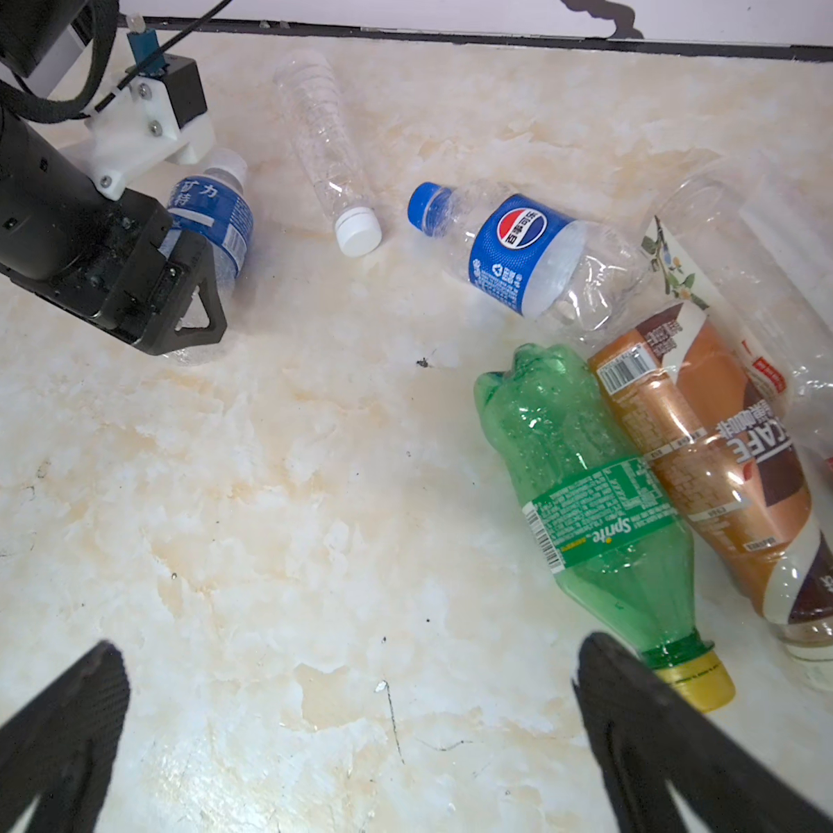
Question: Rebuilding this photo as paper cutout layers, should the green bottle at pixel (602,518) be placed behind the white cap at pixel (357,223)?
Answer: No

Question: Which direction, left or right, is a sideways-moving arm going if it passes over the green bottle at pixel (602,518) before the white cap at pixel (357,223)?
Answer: Left

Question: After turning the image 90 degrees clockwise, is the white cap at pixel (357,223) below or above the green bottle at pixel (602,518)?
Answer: Above

